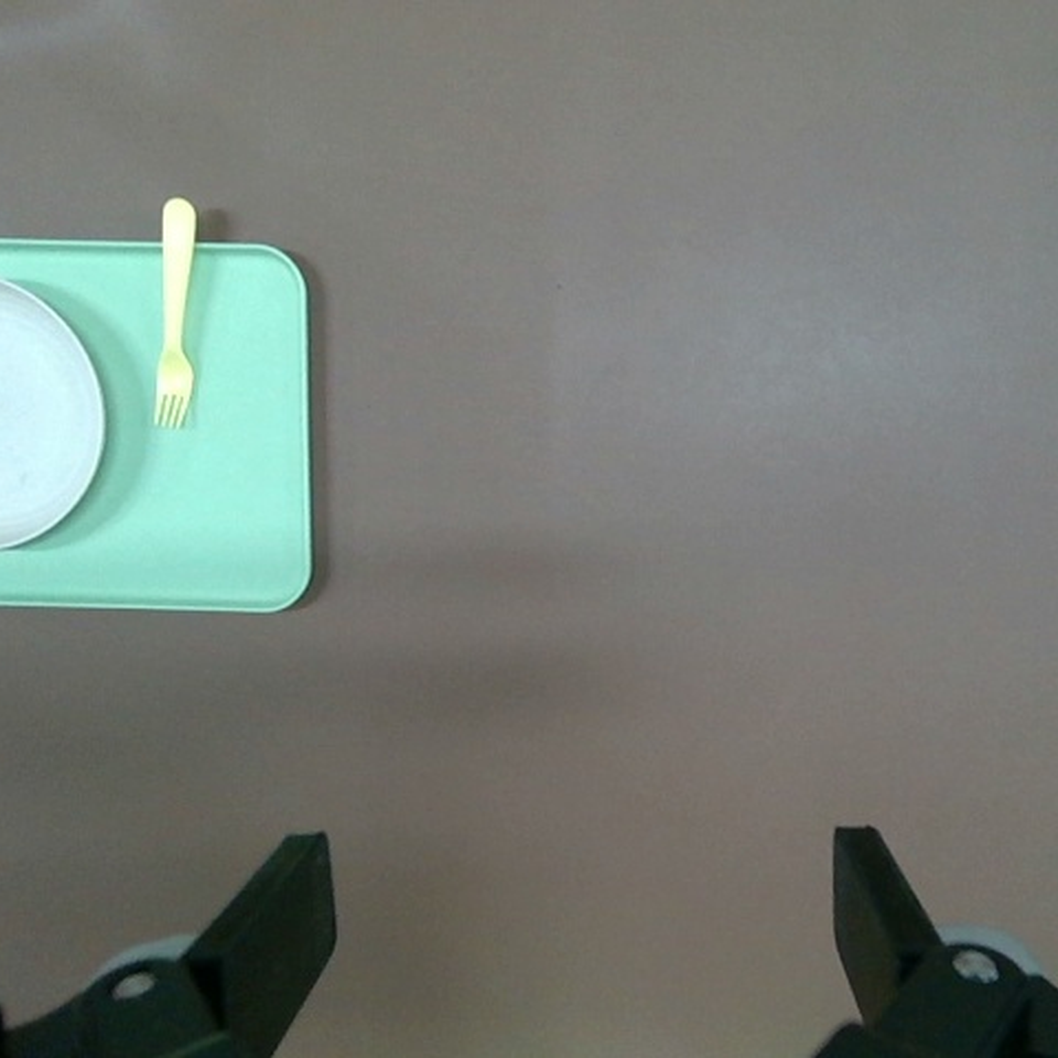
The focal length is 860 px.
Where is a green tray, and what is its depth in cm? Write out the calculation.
Pixel: (190, 519)
Opposite edges: (121, 243), (121, 607)
Span in the image = 607 - 243 = 364 px
Physical span ≈ 26.6 cm
Depth = focal length * physical span / span in the image = 860 * 26.6 / 364 = 62.8 cm
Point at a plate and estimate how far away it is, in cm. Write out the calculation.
Pixel: (14, 395)
Opposite edges: (17, 285), (17, 543)
Span in the image = 543 - 285 = 258 px
Physical span ≈ 18.5 cm
Depth = focal length * physical span / span in the image = 860 * 18.5 / 258 = 61.7 cm
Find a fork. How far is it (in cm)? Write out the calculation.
Pixel: (177, 225)
Opposite edges: (172, 426), (181, 200)
Span in the image = sqrt((181 - 172)^2 + (426 - 200)^2) = 226 px
Physical span ≈ 15.9 cm
Depth = focal length * physical span / span in the image = 860 * 15.9 / 226 = 60.5 cm
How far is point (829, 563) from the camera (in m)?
0.627
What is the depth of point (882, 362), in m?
0.611
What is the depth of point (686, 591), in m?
0.631
